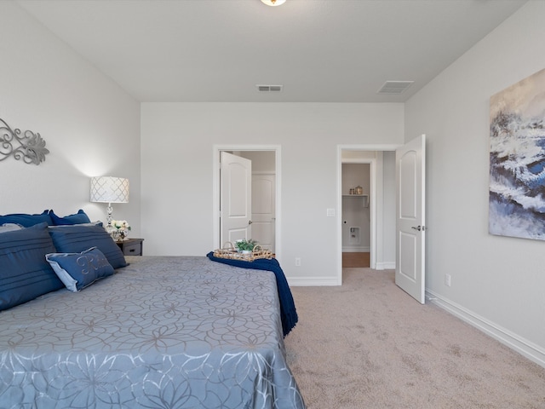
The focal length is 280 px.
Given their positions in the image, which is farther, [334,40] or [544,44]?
[334,40]

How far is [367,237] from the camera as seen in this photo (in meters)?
7.54

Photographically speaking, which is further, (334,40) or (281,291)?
(334,40)

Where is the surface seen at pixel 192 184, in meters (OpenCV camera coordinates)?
(-1.18, -0.29, 4.17)

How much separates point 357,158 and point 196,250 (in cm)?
347

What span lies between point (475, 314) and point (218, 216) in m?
3.22

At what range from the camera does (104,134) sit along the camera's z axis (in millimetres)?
3242

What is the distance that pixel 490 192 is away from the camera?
8.18 ft

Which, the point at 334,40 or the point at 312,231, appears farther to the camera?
the point at 312,231

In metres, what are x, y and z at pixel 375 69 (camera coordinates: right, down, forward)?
(1.14, -1.50, 3.16)

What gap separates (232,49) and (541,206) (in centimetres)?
285

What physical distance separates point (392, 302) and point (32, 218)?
3.55 m

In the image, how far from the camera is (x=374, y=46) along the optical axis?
271cm

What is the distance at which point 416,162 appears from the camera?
11.5 ft

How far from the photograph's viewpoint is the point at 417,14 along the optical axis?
7.39 feet

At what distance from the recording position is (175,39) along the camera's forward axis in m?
2.59

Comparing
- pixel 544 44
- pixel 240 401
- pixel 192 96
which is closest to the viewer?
pixel 240 401

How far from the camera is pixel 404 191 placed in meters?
3.82

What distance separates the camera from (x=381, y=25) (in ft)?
7.88

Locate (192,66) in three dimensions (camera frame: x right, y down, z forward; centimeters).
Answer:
(-86, -149, 309)

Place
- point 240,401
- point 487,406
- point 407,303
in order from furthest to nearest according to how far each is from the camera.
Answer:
1. point 407,303
2. point 487,406
3. point 240,401

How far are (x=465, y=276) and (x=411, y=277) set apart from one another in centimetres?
80

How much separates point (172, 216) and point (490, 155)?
3.81 m
